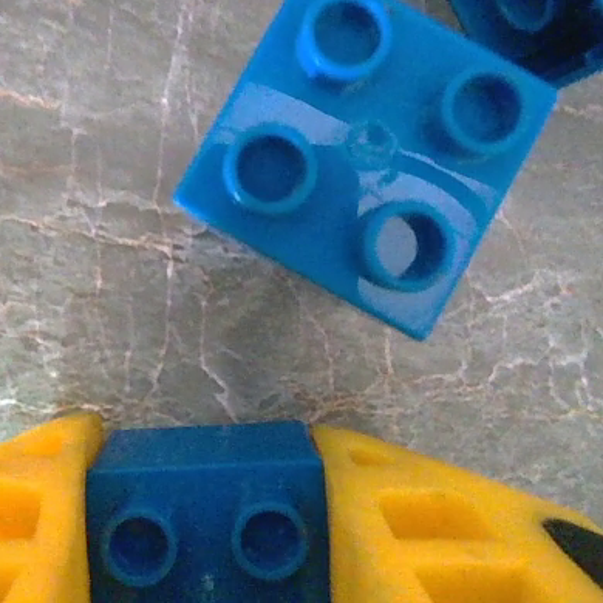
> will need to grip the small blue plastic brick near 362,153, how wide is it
0.031m.
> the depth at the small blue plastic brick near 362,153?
0.063m.
